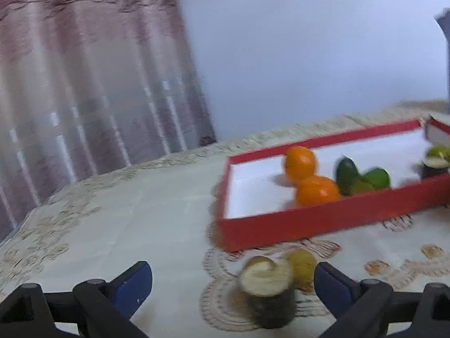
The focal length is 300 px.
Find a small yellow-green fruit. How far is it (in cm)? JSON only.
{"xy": [300, 265], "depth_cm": 19.7}
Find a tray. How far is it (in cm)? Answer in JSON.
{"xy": [322, 225], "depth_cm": 25.3}
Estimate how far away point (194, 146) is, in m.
1.34
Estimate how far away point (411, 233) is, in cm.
22.4
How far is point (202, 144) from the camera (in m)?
1.39
